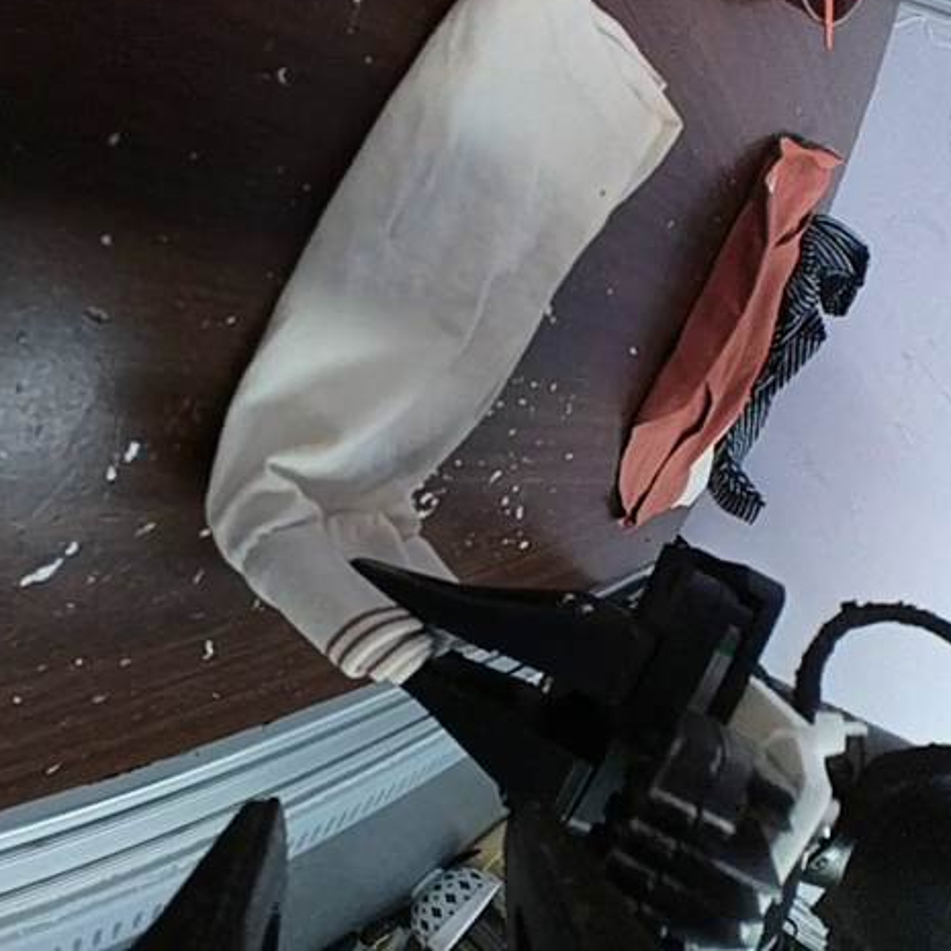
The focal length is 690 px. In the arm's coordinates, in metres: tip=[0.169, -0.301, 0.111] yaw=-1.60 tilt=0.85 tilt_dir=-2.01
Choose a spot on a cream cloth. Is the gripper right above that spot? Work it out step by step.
Cream cloth: pixel (528, 117)
Where the gripper would land: (83, 501)
Gap right in the picture ≈ 0.146 m
Gap up in the picture ≈ 0.059 m
Picture right, in the arm's axes = (cos(yaw), sin(yaw)) = (cos(-1.60), sin(-1.60)) = (-0.029, -1.000)
Picture up, in the arm's axes = (-sin(yaw), cos(yaw)) = (1.000, -0.029)
Move = gap right · picture right + gap up · picture up = 0.146 · (-0.029, -1.000) + 0.059 · (1.000, -0.029) = (0.055, -0.148) m
New position = tip + move = (0.169, -0.301) + (0.055, -0.148) = (0.224, -0.449) m
Length of the move = √(0.055² + (-0.148)²) = 0.158 m
Lined up (within 0.02 m)? 0.158 ≥ 0.02, so no
